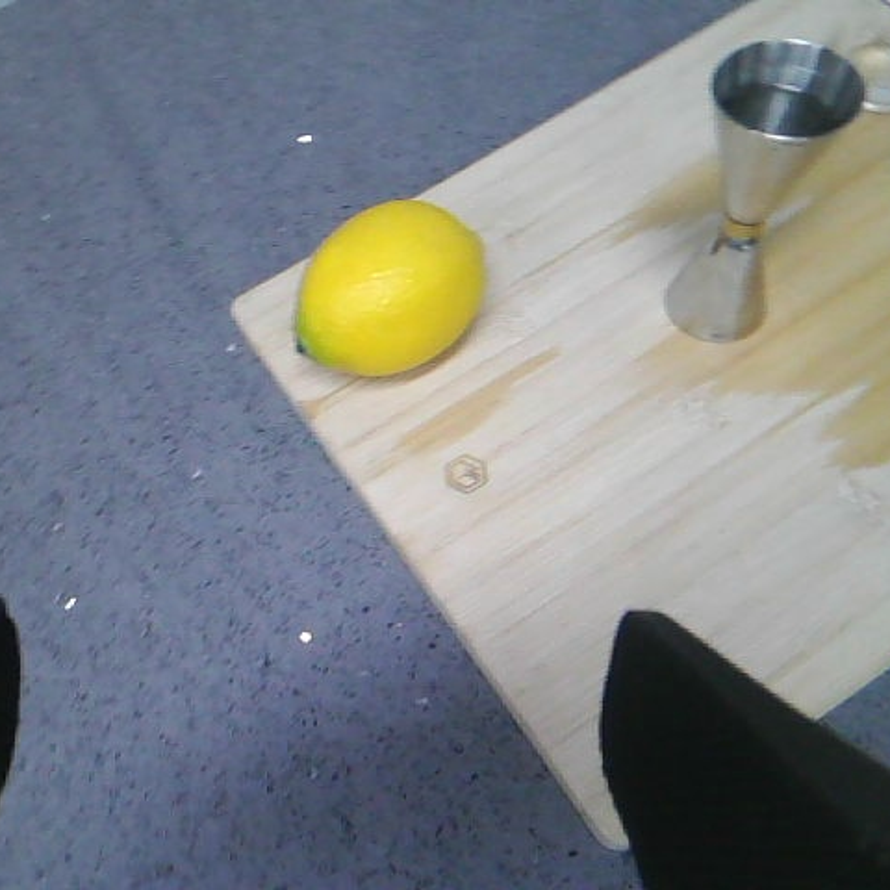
Tool tip moves 5.1 inches along its heading. Still short of the lemon afterwards?
Yes.
how far sideways is the lemon from the tool tip
Tell me briefly.
Probably 1.3 inches to the right.
How far does the jigger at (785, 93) sit to either side of the jaws? Tell me briefly.
Just about 6.3 inches to the right.
What's the along-axis gap between the gripper tips and the jigger? Tell me briefly.
It's 8.9 inches.
